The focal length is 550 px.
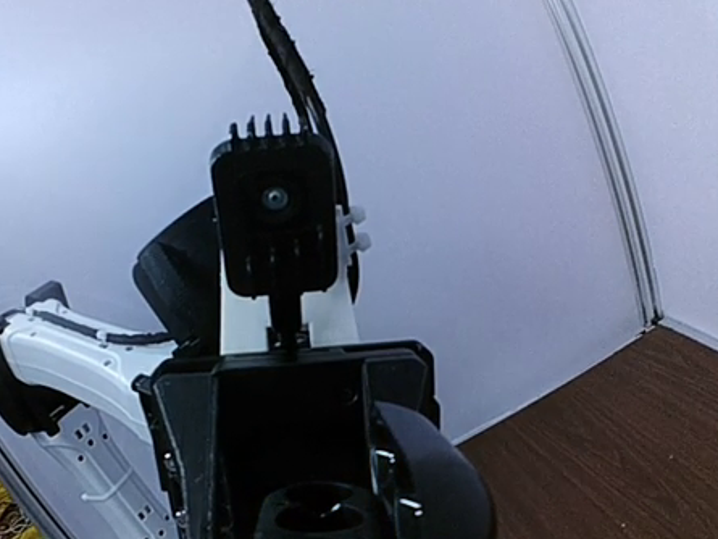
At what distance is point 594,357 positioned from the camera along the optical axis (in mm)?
787

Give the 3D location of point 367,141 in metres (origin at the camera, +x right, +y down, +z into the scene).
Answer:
(0.011, -0.162, 0.682)

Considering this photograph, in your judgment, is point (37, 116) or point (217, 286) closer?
point (217, 286)

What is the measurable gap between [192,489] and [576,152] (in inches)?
30.08

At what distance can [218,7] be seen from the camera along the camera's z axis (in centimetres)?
61.2

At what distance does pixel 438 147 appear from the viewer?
706 mm

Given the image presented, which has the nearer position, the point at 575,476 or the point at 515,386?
the point at 575,476

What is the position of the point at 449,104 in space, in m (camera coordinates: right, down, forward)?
(0.121, -0.219, 0.699)

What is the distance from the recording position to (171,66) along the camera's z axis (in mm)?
613

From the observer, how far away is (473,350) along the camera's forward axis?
767mm

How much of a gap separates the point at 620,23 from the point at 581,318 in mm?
439

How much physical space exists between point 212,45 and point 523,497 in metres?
0.658

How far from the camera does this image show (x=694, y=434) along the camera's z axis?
0.546m

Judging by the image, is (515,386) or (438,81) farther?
(515,386)

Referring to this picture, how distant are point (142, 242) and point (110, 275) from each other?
0.194 feet

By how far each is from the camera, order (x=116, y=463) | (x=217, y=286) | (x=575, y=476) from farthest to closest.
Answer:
(x=575, y=476) > (x=116, y=463) > (x=217, y=286)

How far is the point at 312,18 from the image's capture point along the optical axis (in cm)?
64.0

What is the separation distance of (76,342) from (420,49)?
550mm

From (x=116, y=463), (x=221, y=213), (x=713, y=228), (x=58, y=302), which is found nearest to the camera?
(x=221, y=213)

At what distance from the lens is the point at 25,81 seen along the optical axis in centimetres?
57.0

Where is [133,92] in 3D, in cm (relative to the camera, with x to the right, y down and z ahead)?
(-27.1, -22.1, 60.8)

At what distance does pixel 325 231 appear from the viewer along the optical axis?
0.536 ft

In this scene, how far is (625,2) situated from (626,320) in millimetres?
492
